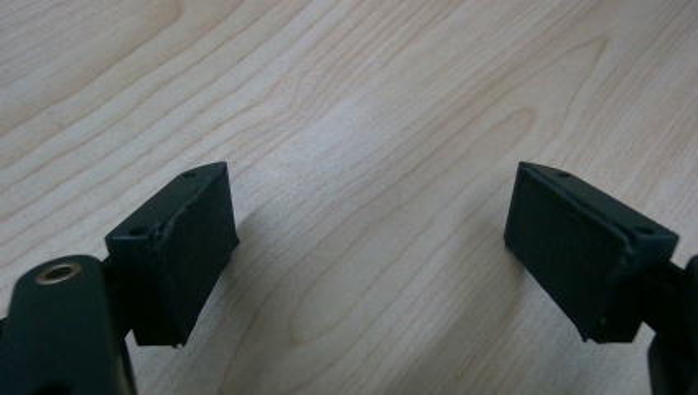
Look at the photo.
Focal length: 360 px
Judging by eye, the spot at pixel <509, 101> is 12.2 centimeters from the camera.
Out of the spot at pixel <606, 180> and the spot at pixel <414, 344>, the one further from the camera is the spot at pixel <606, 180>.
Comparing the spot at pixel <469, 232> and the spot at pixel <264, 20>, the more distant object is the spot at pixel <264, 20>.
The z-distance from the camera to the spot at pixel <422, 137> is 11.5 centimeters.
In this image, the depth of the spot at pixel <91, 114> is roughly 11.7 centimeters.
